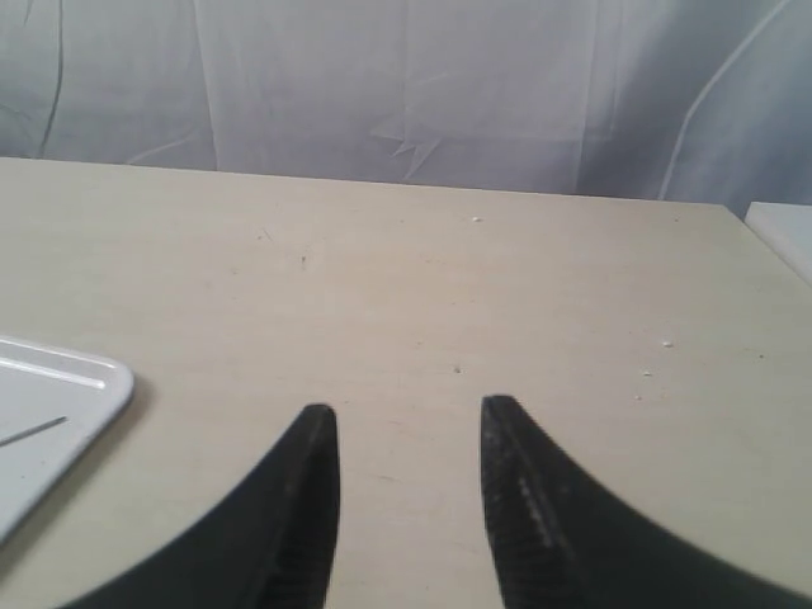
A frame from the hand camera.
Prompt: The thin metal skewer seen at 34,430: left or right of the hand?
Response: left

Prompt: Along the tool's pointing axis, how far past the tip is the thin metal skewer seen at 34,430 (centimeters)?
Response: around 20.2 centimeters

